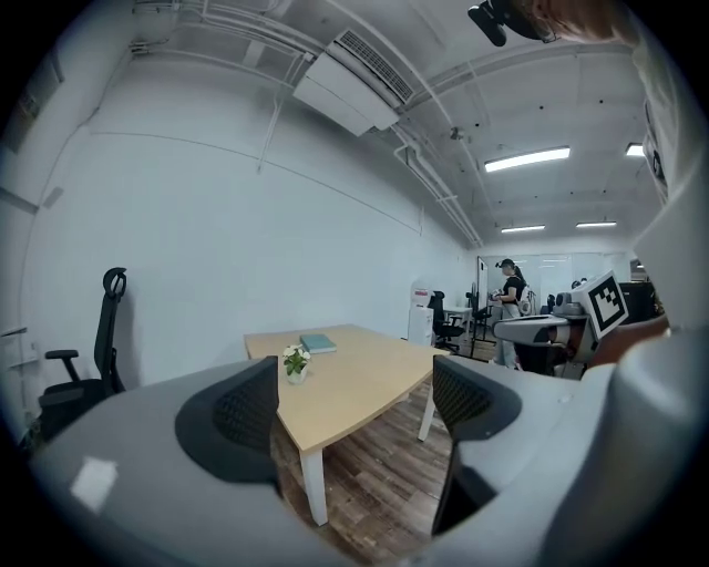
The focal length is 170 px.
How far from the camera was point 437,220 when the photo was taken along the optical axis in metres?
3.309

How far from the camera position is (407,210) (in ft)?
8.094

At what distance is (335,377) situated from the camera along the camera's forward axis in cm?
63.8

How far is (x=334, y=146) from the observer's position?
4.984 feet

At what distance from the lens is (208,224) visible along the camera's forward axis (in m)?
0.869

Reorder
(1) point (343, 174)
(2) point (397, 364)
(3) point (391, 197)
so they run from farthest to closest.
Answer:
(3) point (391, 197), (1) point (343, 174), (2) point (397, 364)

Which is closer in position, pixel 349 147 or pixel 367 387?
pixel 367 387

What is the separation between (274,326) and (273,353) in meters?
0.449

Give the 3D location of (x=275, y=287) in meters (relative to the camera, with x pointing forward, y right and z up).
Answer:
(1.205, -0.623, -0.042)

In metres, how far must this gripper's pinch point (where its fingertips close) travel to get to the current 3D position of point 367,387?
0.584

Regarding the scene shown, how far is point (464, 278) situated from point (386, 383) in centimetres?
552.0

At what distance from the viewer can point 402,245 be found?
2.369 meters

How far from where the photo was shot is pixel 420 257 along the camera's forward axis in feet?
9.030

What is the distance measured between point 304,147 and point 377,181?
3.389 feet

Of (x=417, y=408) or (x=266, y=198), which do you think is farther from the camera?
(x=417, y=408)

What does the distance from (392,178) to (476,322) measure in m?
2.543

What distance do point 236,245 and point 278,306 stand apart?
546 millimetres

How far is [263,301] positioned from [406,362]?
1047 mm

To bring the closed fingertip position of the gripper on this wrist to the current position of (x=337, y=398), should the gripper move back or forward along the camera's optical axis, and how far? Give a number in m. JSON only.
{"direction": "forward", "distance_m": 0.388}

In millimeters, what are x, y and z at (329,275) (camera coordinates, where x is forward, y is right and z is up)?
(1540, -253, 63)

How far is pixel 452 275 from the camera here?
4010 millimetres

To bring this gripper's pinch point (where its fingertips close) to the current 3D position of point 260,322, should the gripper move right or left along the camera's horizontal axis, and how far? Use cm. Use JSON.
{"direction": "left", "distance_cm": 72.1}

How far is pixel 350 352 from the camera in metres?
0.921

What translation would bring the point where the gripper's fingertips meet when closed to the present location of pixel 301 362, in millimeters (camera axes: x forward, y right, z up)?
(448, -207, -241)

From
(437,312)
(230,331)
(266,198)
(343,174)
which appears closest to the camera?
(230,331)

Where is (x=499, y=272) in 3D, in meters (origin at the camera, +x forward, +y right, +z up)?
(4.375, 4.516, 0.284)

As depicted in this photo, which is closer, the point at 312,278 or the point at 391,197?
the point at 312,278
